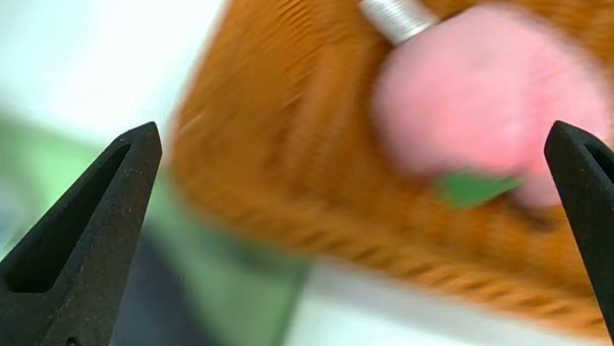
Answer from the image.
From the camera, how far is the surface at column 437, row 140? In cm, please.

Measured from the camera, the surface at column 437, row 140 is 24.8 centimeters away.

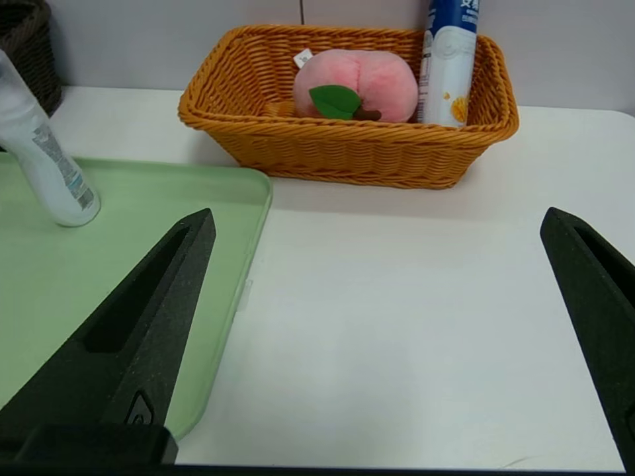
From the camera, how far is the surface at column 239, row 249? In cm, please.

Measured from the camera, the surface at column 239, row 249 is 37.9 centimeters away.

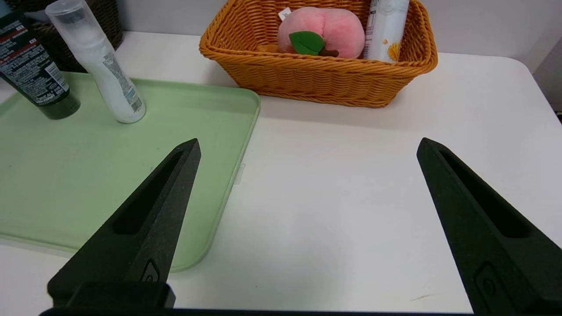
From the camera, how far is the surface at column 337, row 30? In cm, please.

Measured from the camera, the surface at column 337, row 30 is 36.9 centimeters away.

